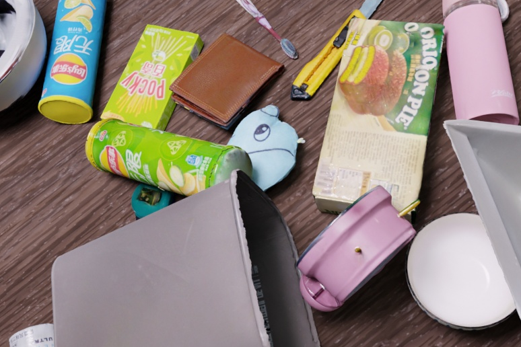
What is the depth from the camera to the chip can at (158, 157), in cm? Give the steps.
Edge pixels: (86, 139), (251, 176)
Physical size across the view ≈ 20.0 cm
Size in the image = √((251 − 86)² + (176 − 139)²) = 169 px
Focal length ≈ 620 px
Depth = focal length × physical size ÷ size in the image = 620 × 20.0 ÷ 169 = 73.4 cm
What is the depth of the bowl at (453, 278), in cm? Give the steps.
Edge pixels: (434, 219), (477, 329)
Physical size across the view ≈ 12.1 cm
Size in the image = √((477 − 434)² + (329 − 219)²) = 118 px
Depth = focal length × physical size ÷ size in the image = 620 × 12.1 ÷ 118 = 63.6 cm
